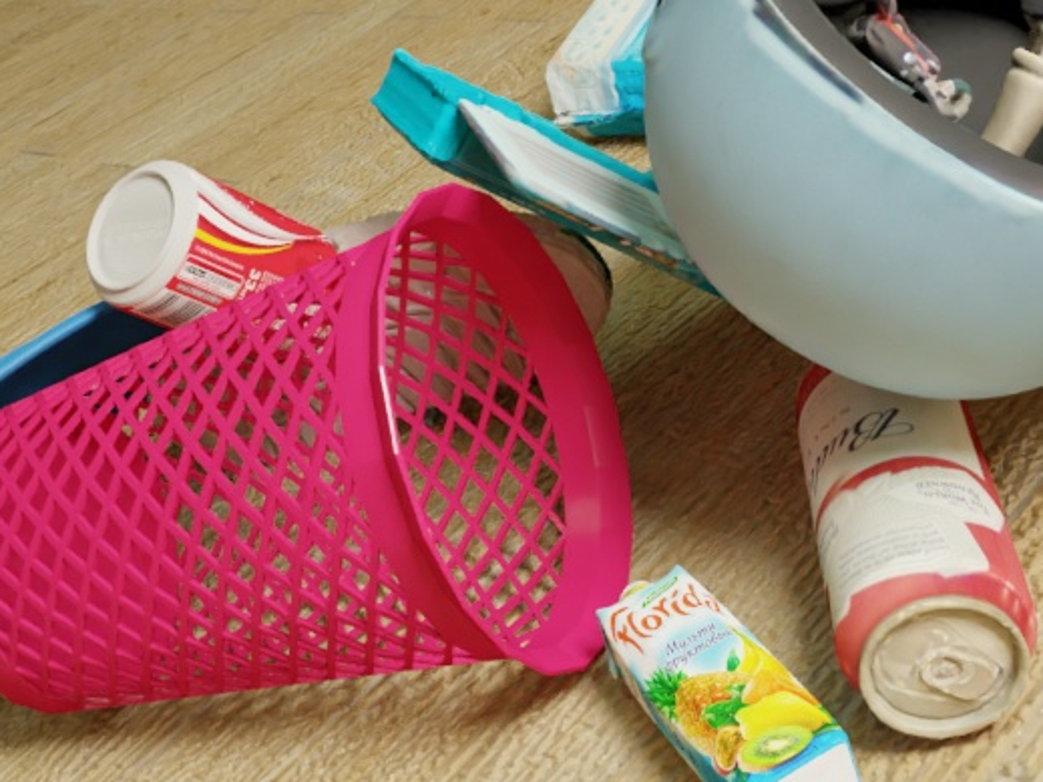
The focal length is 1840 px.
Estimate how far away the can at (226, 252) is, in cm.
77.9
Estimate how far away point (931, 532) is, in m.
0.625
